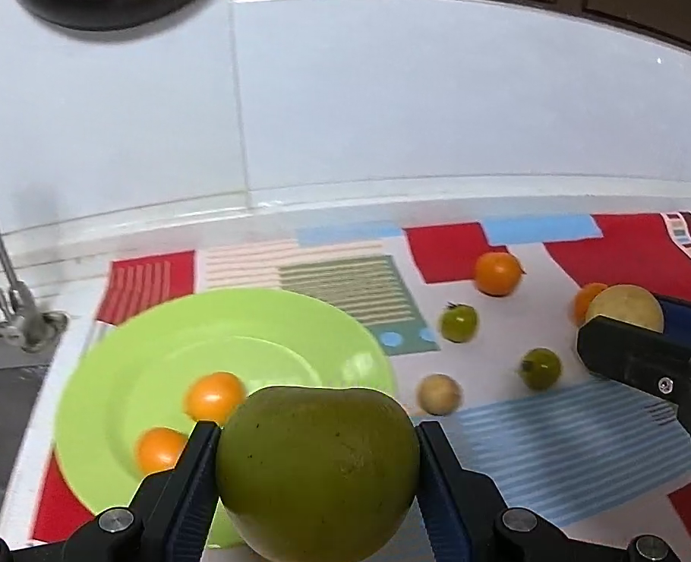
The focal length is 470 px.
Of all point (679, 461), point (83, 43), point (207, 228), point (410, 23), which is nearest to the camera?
point (679, 461)

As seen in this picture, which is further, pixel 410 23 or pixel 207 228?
pixel 207 228

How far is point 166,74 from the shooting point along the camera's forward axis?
14.42 inches

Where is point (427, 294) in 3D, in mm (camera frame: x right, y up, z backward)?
(71, -11, -401)

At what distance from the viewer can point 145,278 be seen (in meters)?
0.409

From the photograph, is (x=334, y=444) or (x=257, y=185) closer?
(x=334, y=444)

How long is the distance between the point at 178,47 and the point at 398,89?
20.6cm

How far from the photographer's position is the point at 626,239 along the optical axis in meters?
0.482

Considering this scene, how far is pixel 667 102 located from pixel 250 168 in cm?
53.0

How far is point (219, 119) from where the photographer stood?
1.317 ft

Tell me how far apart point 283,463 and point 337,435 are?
13 millimetres

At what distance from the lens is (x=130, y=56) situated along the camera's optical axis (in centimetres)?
34.9

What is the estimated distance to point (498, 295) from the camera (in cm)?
39.9

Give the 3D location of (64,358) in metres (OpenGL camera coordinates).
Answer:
(-0.231, -0.061, -0.331)

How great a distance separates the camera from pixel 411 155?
0.460 m

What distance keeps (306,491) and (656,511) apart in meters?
0.252

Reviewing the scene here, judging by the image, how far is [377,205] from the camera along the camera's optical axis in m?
0.465

